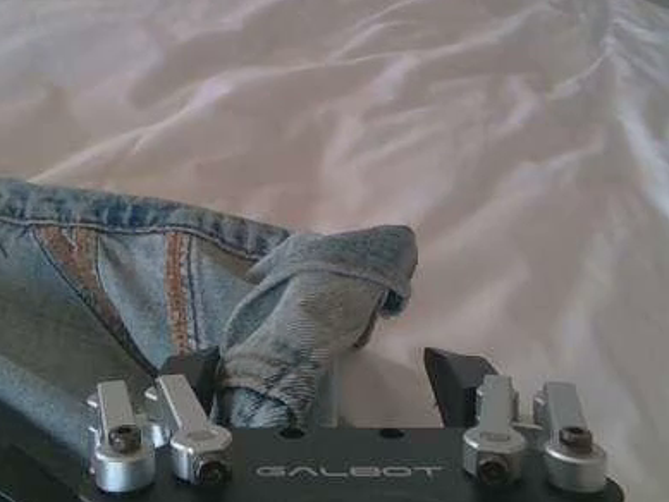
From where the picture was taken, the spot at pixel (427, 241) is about 40.6cm away.
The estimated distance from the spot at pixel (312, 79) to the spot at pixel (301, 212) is 17.8cm.
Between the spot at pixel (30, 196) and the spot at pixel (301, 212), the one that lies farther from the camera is the spot at pixel (301, 212).
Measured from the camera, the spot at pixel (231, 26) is 58.6cm away.
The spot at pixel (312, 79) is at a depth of 54.8cm.
